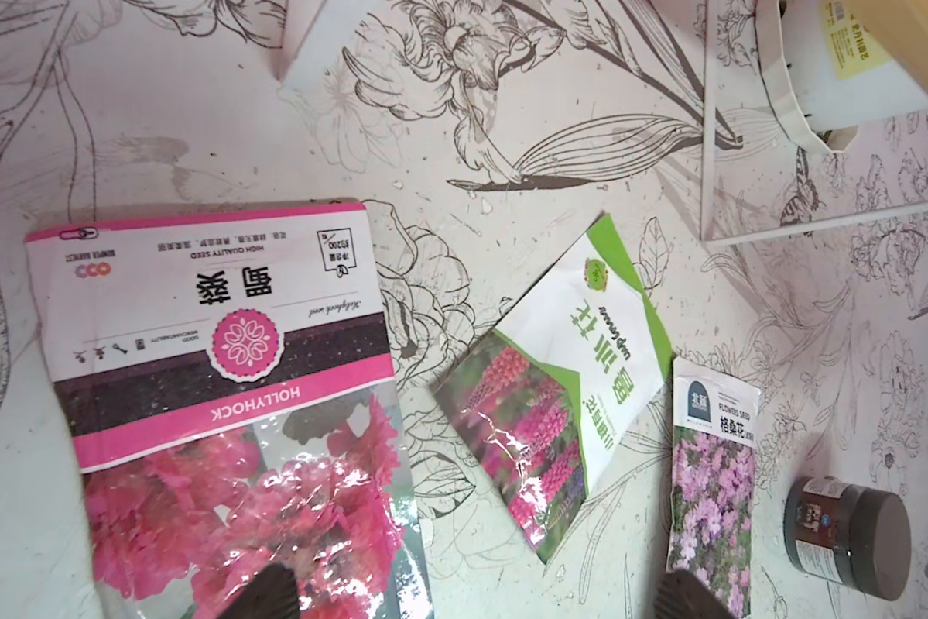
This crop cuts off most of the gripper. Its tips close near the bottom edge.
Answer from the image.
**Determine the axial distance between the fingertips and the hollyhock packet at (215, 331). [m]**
Roughly 0.094 m.

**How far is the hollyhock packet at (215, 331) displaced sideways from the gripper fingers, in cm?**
Left 9.2 cm.

